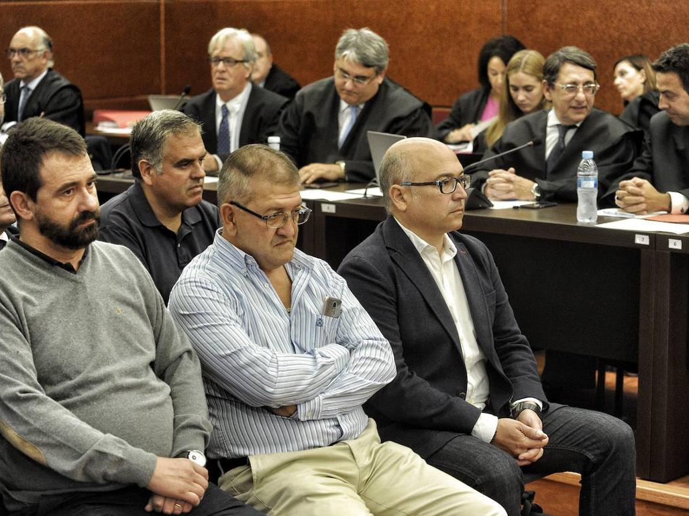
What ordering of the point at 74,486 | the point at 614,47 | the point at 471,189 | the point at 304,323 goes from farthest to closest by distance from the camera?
the point at 614,47 → the point at 471,189 → the point at 304,323 → the point at 74,486

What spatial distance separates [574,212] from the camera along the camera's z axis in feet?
11.8

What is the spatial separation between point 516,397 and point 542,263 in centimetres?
109

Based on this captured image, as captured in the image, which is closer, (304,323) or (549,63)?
(304,323)

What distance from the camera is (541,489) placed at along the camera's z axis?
3.16 m

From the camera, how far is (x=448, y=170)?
253 cm

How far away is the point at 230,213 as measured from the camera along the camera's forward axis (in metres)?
2.23

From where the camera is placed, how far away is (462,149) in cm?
550

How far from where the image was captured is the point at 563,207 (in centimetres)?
372

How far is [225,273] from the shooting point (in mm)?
2180

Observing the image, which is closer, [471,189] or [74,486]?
[74,486]

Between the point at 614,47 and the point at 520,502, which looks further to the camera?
the point at 614,47

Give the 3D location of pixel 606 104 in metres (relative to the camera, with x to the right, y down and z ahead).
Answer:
(1.43, -0.84, 6.07)

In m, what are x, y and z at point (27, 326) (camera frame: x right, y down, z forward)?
(-0.54, 0.12, 1.89)

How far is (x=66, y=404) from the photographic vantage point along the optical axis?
1896mm

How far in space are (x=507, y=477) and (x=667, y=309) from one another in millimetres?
1009

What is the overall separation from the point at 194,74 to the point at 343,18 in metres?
1.44

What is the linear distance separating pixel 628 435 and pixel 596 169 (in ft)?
4.28

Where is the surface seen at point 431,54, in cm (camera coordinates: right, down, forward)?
(54, -125, 681)

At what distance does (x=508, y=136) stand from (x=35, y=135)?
251 centimetres

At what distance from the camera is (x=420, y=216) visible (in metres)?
2.53

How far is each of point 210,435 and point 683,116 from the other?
2183 millimetres

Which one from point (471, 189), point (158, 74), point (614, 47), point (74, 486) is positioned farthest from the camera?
point (158, 74)
